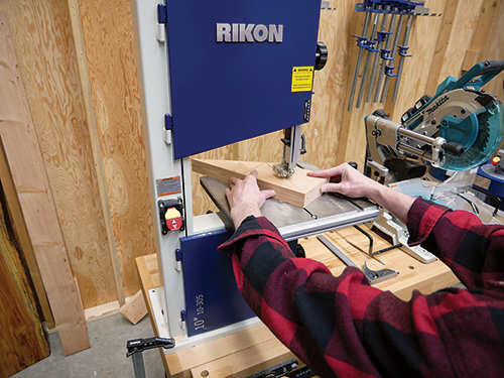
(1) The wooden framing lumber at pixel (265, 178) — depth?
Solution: 100.5 cm
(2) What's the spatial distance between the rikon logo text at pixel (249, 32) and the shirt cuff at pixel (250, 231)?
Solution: 34.1 cm
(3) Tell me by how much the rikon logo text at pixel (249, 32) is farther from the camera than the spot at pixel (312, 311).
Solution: 14.3 cm
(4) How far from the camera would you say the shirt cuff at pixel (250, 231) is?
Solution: 73.3 cm
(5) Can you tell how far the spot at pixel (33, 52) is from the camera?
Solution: 121.9 cm
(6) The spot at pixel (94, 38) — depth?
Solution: 125.2 cm
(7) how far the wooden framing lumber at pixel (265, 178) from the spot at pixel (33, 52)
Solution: 74.9 cm
